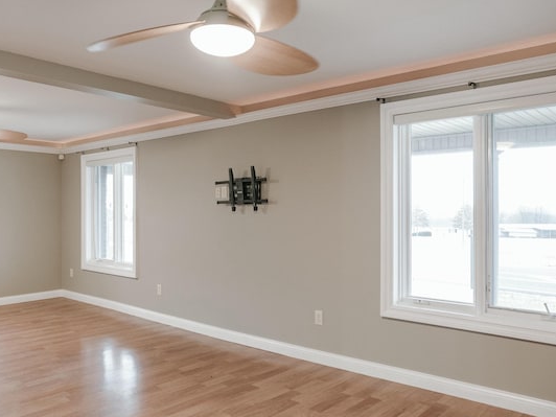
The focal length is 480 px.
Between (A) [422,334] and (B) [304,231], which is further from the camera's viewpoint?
(B) [304,231]

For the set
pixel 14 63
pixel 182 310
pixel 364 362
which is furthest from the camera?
pixel 182 310

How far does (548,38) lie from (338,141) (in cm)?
169

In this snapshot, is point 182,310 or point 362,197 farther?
point 182,310

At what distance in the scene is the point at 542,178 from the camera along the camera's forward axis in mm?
3176

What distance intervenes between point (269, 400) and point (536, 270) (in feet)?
6.67

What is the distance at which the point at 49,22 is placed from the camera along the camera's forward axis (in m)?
2.65

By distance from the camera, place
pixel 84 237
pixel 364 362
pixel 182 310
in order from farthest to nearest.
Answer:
pixel 84 237
pixel 182 310
pixel 364 362

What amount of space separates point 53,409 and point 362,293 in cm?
240

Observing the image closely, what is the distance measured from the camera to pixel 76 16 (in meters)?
2.58

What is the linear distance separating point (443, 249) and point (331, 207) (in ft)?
3.22

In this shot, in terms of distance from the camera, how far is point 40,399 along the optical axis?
11.1 feet

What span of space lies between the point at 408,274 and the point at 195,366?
196cm

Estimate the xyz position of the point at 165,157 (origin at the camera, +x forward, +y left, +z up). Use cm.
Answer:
(571, 134, 61)

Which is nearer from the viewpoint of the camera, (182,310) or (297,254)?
(297,254)

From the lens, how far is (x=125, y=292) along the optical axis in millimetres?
6242

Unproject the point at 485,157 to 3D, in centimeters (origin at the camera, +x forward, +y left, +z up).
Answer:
(335, -146, 36)

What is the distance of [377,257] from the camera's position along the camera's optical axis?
3.82m

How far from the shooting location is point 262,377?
12.6 feet

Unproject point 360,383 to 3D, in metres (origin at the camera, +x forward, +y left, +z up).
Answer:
(3.70, -0.63, -1.35)

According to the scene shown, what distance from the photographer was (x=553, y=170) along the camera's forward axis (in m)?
3.14

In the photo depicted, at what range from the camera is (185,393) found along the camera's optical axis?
11.5 feet

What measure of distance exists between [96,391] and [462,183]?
3.12m
